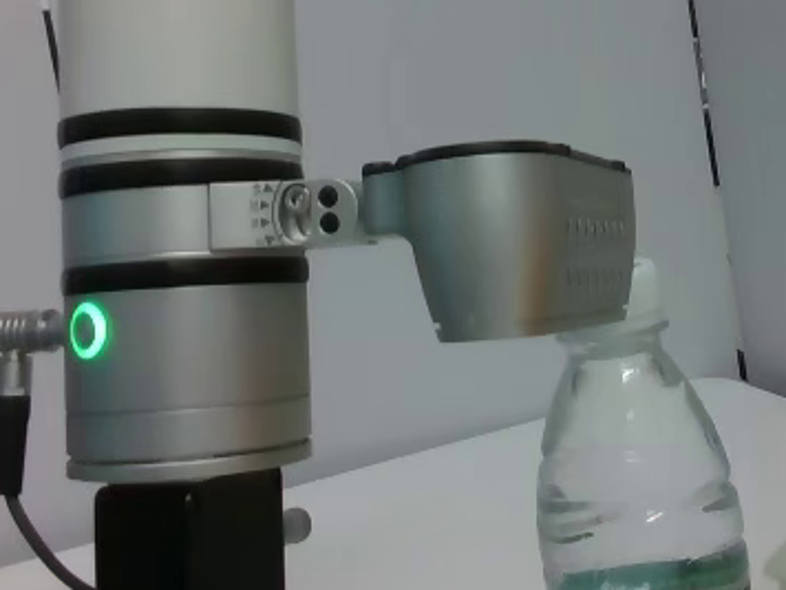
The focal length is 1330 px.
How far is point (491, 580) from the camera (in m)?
0.629
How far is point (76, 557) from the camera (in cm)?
74.7
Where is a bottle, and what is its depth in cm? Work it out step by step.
Position in the image: (639, 504)
Edge pixels: (538, 495), (729, 471)
Size in pixels = √((729 - 538)² + (495 - 471)²) = 193 px
Physical size ≈ 5.5 cm
Distance = focal length × physical size / size in pixels = 1330 × 5.5 / 193 = 37.9 cm
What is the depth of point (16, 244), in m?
0.758
